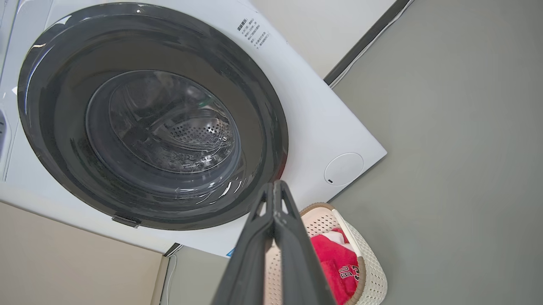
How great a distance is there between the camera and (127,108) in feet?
1.311

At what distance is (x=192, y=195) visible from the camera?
527mm

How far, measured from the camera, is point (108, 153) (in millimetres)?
437

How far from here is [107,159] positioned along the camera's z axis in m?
0.439

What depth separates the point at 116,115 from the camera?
40.2 centimetres

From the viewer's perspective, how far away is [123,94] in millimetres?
378

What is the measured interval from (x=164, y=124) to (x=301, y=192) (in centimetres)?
36.3

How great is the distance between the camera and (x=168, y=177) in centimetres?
51.2

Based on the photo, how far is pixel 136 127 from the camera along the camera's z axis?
43.2 cm

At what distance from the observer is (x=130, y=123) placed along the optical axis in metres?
0.423

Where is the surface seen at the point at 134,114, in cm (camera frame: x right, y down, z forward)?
(-27.4, -7.7, 41.3)

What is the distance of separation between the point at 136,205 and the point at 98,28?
38.9 cm

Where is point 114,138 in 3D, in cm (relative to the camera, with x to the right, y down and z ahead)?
(-32.9, -3.1, 43.0)

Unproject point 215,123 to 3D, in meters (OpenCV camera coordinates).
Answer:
(-0.120, -0.064, 0.449)
